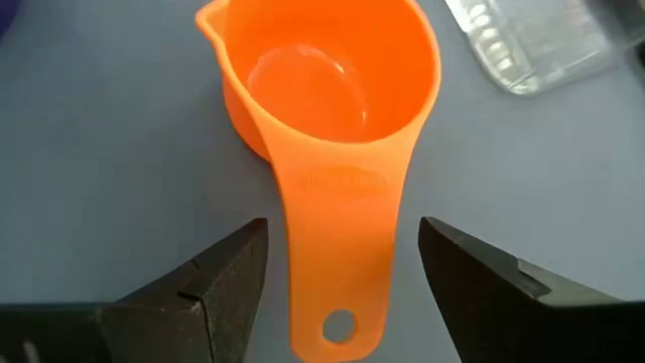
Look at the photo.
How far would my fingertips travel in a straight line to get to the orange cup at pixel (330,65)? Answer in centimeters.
About 7.7cm
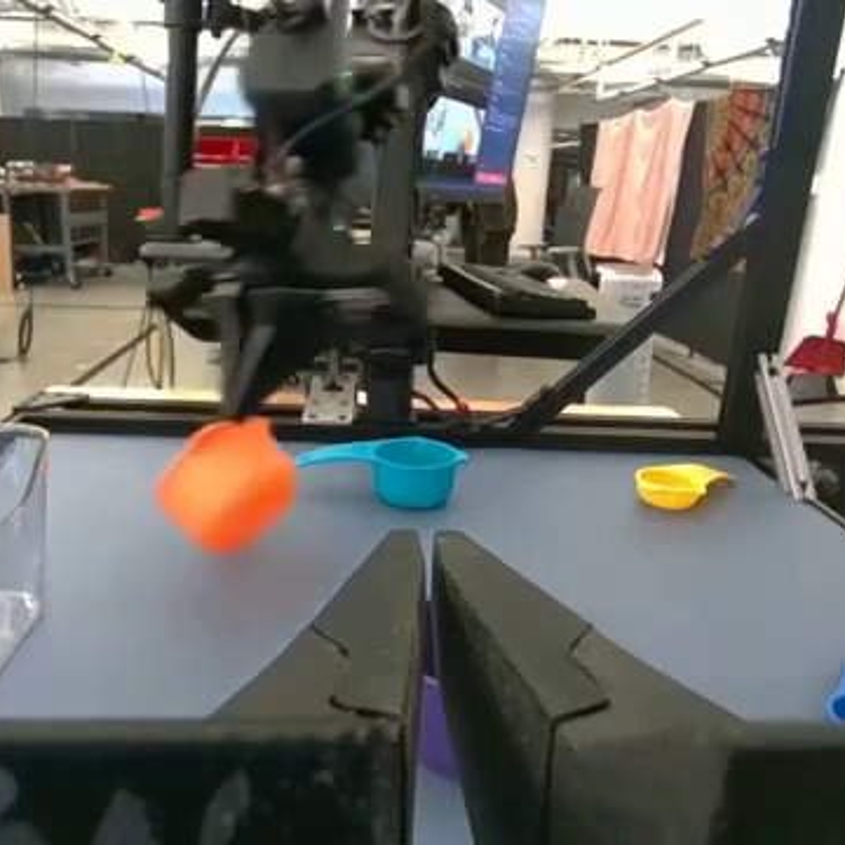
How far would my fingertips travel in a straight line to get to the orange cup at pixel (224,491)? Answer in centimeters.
About 33.7cm
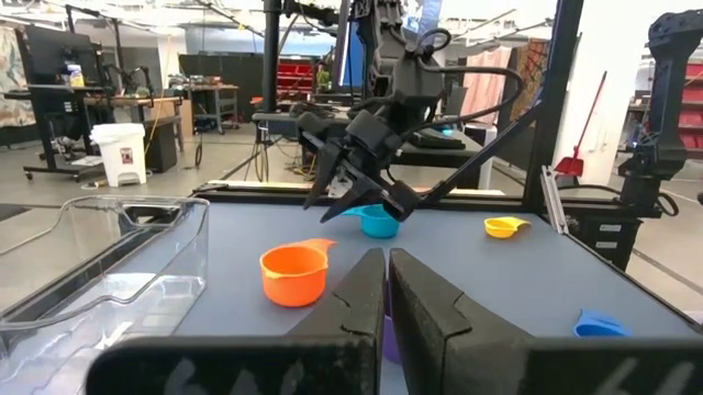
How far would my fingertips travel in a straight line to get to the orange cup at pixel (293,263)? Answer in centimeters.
About 33.1cm
